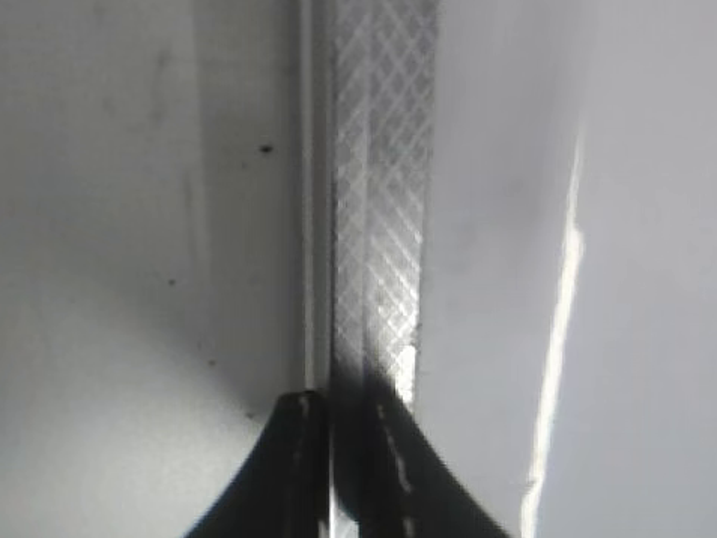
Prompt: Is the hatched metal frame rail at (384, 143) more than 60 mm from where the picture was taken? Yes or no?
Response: Yes.

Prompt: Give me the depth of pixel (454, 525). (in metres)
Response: Approximately 0.081 m.

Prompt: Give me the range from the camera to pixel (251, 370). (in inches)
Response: Approximately 5.1 in.

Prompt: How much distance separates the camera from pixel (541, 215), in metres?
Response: Approximately 0.132 m.

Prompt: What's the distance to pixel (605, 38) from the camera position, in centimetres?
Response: Approximately 12.3 cm.

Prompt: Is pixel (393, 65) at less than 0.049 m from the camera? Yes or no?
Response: No.

